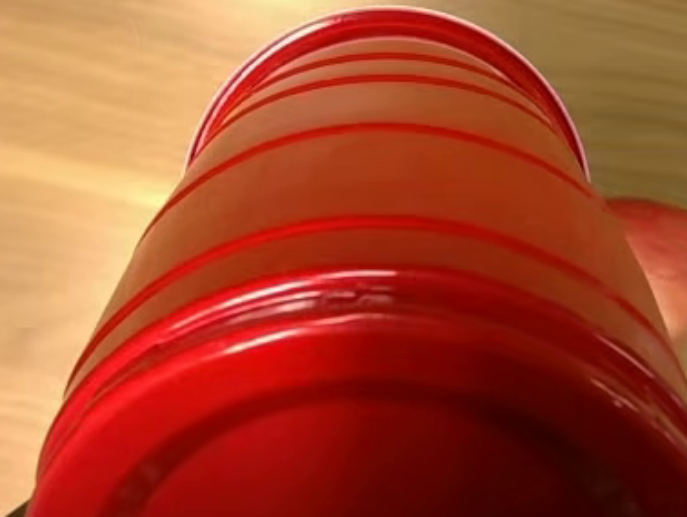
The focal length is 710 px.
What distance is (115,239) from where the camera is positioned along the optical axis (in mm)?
288

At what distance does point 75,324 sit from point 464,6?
0.20 meters

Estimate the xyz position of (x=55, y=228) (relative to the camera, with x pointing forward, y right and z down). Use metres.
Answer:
(0.288, -0.116, -0.012)

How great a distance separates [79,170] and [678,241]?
9.45 inches

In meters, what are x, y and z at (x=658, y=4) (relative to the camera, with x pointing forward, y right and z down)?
(0.274, 0.125, -0.100)

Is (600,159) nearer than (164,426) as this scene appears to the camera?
No

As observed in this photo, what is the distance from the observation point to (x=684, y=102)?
0.28 metres

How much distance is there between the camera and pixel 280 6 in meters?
0.28

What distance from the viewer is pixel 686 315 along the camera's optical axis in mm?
282

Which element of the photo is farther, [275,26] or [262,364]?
[275,26]

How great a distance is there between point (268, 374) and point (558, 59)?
0.834ft

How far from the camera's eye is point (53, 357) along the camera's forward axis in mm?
293

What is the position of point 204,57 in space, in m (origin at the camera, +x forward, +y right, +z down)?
(0.280, -0.055, -0.080)

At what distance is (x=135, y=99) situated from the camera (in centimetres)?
28.3

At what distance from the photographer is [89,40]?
0.28 m

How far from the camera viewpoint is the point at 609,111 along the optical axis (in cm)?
27.8

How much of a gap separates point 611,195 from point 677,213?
26mm

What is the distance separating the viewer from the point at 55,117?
28.4 centimetres

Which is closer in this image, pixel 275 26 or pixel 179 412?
pixel 179 412

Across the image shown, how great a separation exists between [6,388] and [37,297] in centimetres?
4.0

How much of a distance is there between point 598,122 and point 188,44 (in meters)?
0.17
